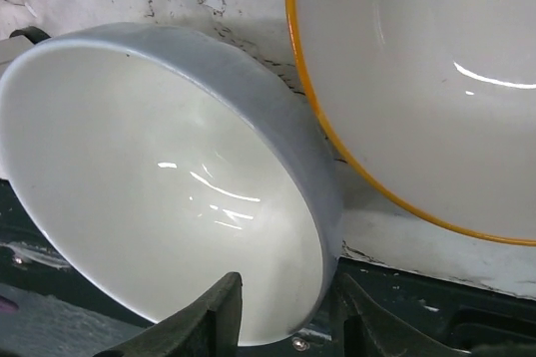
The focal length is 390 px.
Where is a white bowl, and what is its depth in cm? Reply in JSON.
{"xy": [163, 159], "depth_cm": 17.4}
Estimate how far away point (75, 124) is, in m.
0.138
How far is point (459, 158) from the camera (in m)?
0.109
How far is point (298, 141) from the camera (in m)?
0.109
